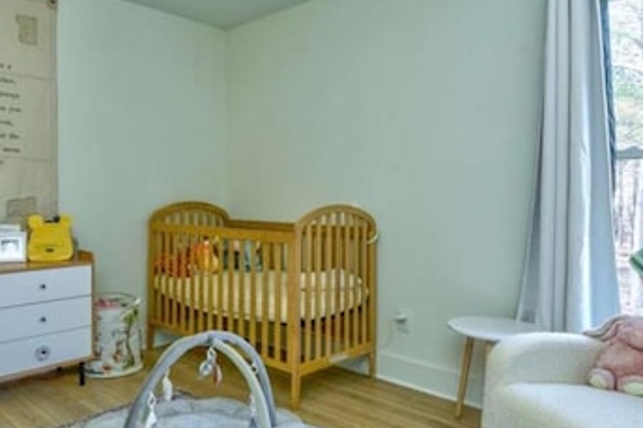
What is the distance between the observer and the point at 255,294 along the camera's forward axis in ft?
8.62

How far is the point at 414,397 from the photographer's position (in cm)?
284

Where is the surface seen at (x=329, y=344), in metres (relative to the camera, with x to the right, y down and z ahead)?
(0.02, 0.70, 2.80)

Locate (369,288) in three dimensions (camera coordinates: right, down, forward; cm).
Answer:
(25, 43, 304)

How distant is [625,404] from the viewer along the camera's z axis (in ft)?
5.62

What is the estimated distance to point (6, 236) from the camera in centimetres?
249

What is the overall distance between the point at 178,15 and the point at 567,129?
2.59 meters

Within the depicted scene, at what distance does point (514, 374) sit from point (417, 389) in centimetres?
123

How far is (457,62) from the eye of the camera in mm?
2841

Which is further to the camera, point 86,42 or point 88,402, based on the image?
point 86,42

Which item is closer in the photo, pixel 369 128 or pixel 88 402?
pixel 88 402

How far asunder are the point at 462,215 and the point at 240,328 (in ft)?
4.27

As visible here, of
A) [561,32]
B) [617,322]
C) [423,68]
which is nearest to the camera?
[617,322]

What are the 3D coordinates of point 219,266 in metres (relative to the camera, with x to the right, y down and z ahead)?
(-0.59, 0.30, 2.85)

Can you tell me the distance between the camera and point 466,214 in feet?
9.24

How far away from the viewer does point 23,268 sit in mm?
2378

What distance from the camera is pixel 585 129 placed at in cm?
234

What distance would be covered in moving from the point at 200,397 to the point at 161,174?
62.9 inches

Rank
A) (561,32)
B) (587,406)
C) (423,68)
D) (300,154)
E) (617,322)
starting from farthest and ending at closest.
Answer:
(300,154) > (423,68) > (561,32) > (617,322) > (587,406)

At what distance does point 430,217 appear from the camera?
2.93m

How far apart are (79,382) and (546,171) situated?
255 centimetres

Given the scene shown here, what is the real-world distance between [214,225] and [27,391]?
174 cm
